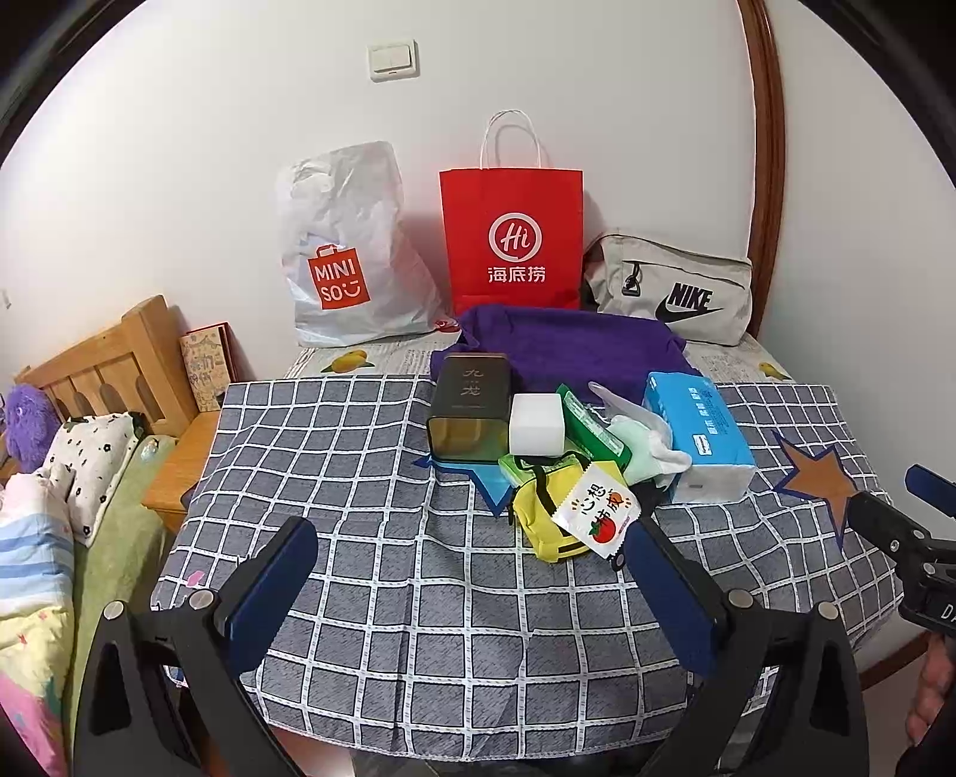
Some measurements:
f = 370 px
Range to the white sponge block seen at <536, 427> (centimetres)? 32.2cm
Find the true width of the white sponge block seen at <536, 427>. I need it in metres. 0.049m
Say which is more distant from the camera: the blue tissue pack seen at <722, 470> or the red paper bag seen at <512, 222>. the red paper bag
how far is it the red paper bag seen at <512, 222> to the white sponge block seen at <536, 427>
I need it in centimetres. 37.7cm
